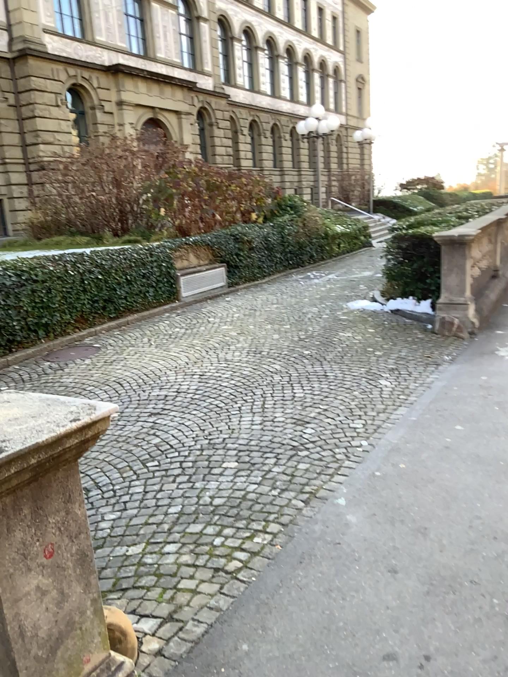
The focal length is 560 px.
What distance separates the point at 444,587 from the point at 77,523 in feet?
5.41

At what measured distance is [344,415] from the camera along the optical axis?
463 centimetres

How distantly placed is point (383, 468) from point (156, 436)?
195 cm

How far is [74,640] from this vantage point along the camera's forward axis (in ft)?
5.66

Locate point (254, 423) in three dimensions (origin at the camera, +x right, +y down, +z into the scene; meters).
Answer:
(0.01, 0.77, 4.68)

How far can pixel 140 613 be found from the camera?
235 cm

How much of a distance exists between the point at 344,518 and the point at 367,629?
2.74 feet

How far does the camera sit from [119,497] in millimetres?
3590

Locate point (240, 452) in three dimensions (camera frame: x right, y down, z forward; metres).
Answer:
(-0.09, 0.89, 4.11)

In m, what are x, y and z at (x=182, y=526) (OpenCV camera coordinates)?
(-0.39, 1.09, 3.11)

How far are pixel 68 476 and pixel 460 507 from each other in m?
2.26

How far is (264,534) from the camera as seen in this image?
2934mm

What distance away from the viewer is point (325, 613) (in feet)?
7.56

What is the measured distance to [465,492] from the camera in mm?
3238

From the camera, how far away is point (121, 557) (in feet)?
9.25

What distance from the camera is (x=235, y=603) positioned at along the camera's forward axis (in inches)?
94.3

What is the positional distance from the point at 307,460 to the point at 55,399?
2.46 m
